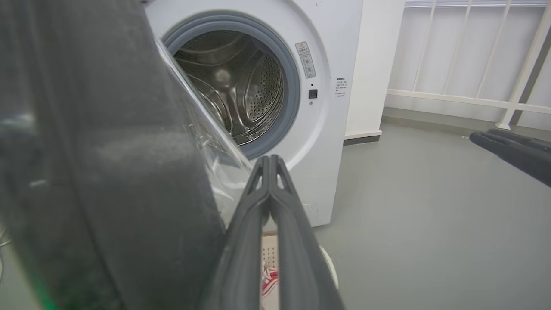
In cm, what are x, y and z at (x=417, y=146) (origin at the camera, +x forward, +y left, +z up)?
(132.2, -90.5, 2.3)

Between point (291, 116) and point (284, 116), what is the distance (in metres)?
0.017

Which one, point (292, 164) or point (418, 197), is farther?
point (418, 197)

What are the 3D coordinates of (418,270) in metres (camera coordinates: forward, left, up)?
(0.609, -0.428, -0.356)

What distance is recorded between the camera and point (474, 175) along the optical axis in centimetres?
101.5

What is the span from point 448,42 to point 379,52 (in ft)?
2.452

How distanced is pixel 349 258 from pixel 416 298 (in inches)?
7.51

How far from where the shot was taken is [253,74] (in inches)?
33.05

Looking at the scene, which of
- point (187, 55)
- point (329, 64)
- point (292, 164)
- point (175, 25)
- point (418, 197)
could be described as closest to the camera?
point (175, 25)

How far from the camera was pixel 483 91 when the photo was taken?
1420mm

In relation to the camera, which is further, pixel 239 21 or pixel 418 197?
pixel 418 197

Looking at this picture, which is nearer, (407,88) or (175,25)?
(175,25)

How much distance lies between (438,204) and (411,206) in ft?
0.384

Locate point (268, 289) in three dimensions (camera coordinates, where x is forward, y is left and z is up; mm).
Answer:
(500, 12, -332)

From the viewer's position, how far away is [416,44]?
5.046 ft

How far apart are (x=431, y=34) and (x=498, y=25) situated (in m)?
0.373

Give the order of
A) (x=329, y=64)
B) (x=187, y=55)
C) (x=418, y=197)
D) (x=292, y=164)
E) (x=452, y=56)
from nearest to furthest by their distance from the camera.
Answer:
1. (x=329, y=64)
2. (x=292, y=164)
3. (x=187, y=55)
4. (x=418, y=197)
5. (x=452, y=56)

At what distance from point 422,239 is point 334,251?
1.026 ft

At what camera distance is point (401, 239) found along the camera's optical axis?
0.712 m

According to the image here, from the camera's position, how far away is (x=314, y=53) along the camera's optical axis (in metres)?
0.486

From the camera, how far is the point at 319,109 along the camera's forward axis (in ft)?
1.815

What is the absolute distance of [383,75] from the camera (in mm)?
1207

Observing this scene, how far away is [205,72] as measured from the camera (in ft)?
2.602
